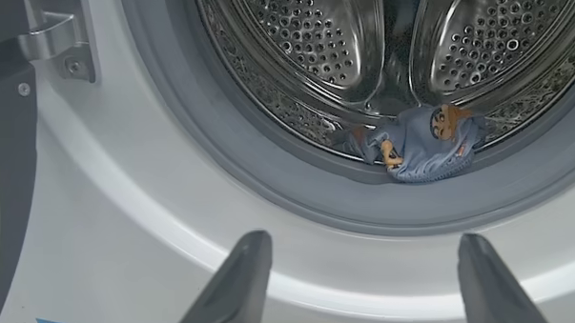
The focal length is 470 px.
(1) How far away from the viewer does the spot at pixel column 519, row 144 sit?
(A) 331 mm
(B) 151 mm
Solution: A
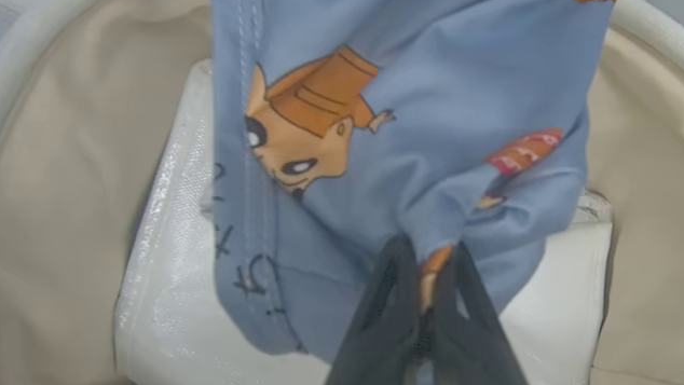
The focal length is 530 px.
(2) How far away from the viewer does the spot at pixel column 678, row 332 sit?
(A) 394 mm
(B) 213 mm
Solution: B
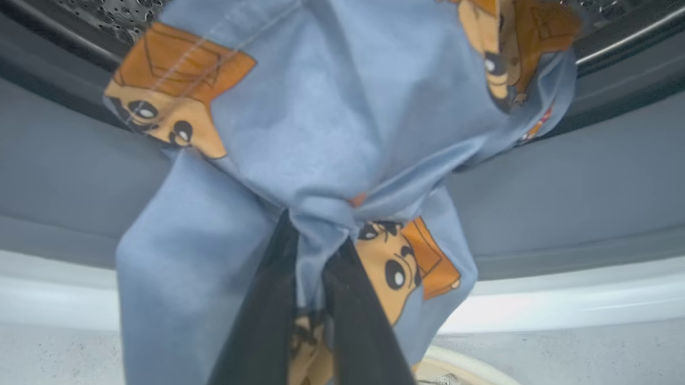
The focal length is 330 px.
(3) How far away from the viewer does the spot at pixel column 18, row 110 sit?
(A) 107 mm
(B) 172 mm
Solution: A
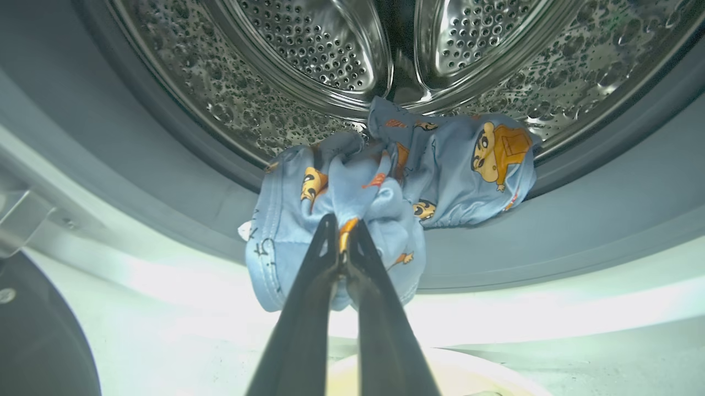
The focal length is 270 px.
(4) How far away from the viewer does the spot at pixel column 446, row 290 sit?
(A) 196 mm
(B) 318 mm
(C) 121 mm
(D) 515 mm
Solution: A
